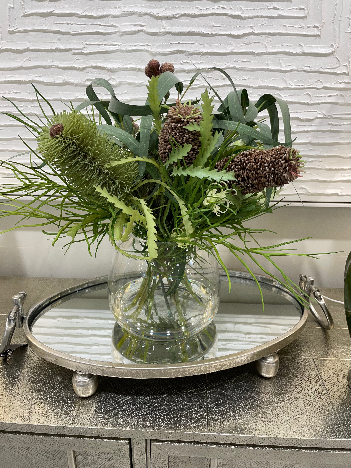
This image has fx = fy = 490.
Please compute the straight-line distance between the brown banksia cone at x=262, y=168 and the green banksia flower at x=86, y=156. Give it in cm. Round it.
27 cm
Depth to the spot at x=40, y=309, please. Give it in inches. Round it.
47 in
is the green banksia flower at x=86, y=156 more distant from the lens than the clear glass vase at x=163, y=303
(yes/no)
no
